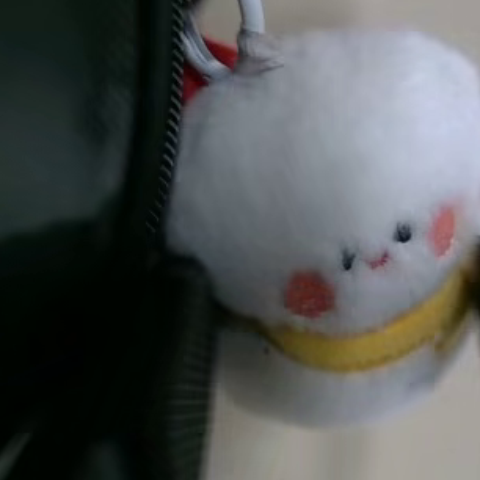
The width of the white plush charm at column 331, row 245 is 0.04 m.
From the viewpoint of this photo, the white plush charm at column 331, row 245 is 0.08 m away.
